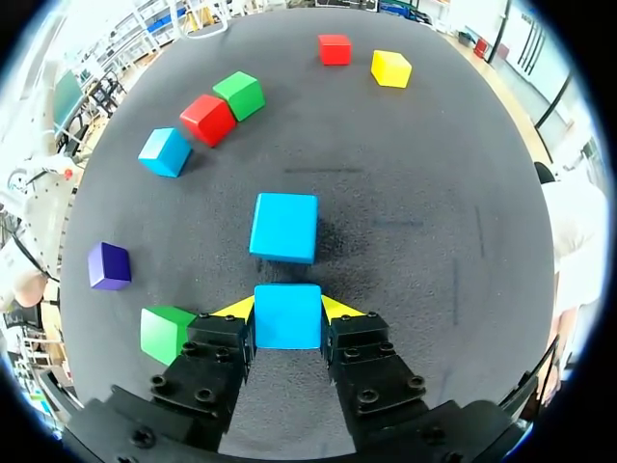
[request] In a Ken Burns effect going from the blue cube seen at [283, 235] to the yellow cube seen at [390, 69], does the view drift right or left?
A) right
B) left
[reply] A
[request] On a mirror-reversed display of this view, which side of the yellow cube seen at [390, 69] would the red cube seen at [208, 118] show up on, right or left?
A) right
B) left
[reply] A
